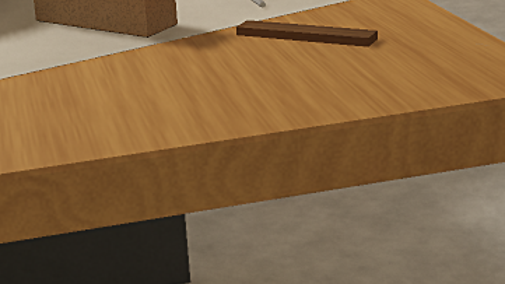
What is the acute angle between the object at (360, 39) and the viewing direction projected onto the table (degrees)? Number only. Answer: 63
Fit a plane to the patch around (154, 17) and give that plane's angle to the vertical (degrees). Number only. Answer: 0
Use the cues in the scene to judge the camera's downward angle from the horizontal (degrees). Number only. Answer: 23
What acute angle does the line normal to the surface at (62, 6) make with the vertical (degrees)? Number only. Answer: 90
